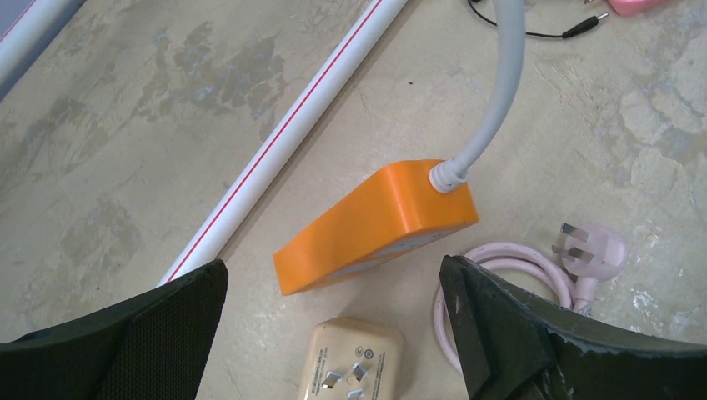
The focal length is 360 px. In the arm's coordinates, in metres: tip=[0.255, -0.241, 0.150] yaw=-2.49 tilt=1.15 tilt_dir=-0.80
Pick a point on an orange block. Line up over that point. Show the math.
Orange block: pixel (393, 216)
Going straight down, the gripper lands at: (393, 284)
Gap right in the picture ≈ 0.024 m
Gap up in the picture ≈ 0.016 m
Picture right, in the arm's axes = (cos(yaw), sin(yaw)) = (cos(-2.49), sin(-2.49)) = (-0.795, -0.606)
Picture up, in the arm's axes = (-sin(yaw), cos(yaw)) = (0.606, -0.795)
Move = gap right × picture right + gap up × picture up = 0.024 × (-0.795, -0.606) + 0.016 × (0.606, -0.795) = (-0.009, -0.027) m
Target = tip + move = (0.255, -0.241) + (-0.009, -0.027) = (0.246, -0.268) m
Distance to move = √((-0.009)² + (-0.027)²) = 0.028 m
Lined up before moving (within 0.02 m)? 0.028 ≥ 0.02, so no
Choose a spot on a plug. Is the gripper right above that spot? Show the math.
Plug: pixel (593, 249)
Going straight down, the gripper lands at: (393, 284)
Gap right in the picture ≈ 0.132 m
Gap up in the picture ≈ 0.016 m
Picture right, in the arm's axes = (cos(yaw), sin(yaw)) = (cos(-2.49), sin(-2.49)) = (-0.795, -0.606)
Picture up, in the arm's axes = (-sin(yaw), cos(yaw)) = (0.606, -0.795)
Move = gap right × picture right + gap up × picture up = 0.132 × (-0.795, -0.606) + 0.016 × (0.606, -0.795) = (-0.095, -0.093) m
Target = tip + move = (0.255, -0.241) + (-0.095, -0.093) = (0.160, -0.334) m
Distance to move = √((-0.095)² + (-0.093)²) = 0.133 m
Lined up (within 0.02 m)? 0.133 ≥ 0.02, so no
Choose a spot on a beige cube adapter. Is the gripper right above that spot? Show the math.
Beige cube adapter: pixel (352, 366)
Going straight down, the gripper lands at: (393, 284)
Gap right in the picture ≈ -0.017 m
Gap up in the picture ≈ -0.051 m
Picture right, in the arm's axes = (cos(yaw), sin(yaw)) = (cos(-2.49), sin(-2.49)) = (-0.795, -0.606)
Picture up, in the arm's axes = (-sin(yaw), cos(yaw)) = (0.606, -0.795)
Move = gap right × picture right + gap up × picture up = -0.017 × (-0.795, -0.606) + (-0.051) × (0.606, -0.795) = (-0.017, 0.051) m
Target = tip + move = (0.255, -0.241) + (-0.017, 0.051) = (0.238, -0.190) m
Distance to move = √((-0.017)² + 0.051²) = 0.054 m
Lined up (within 0.02 m)? 0.054 ≥ 0.02, so no
